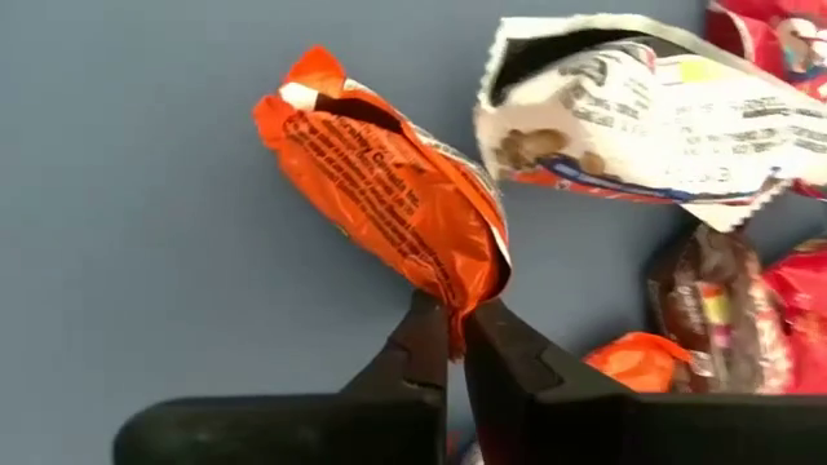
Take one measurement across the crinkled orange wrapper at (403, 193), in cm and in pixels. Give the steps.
Actual size ≈ 6.0 cm
Endpoints: (290, 71), (496, 294)
Size in the image = √((496 − 290)² + (294 − 71)²) = 304 px
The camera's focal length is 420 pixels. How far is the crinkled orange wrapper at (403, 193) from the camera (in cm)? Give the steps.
Distance from the camera = focal length × actual size ÷ size in the image = 420 × 6.0 ÷ 304 = 8.3 cm
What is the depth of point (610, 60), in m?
0.08
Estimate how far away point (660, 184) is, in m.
0.09
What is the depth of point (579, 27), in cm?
8.1
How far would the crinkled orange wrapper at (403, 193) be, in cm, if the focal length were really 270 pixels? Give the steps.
Distance from the camera = focal length × actual size ÷ size in the image = 270 × 6.0 ÷ 304 = 5.3 cm
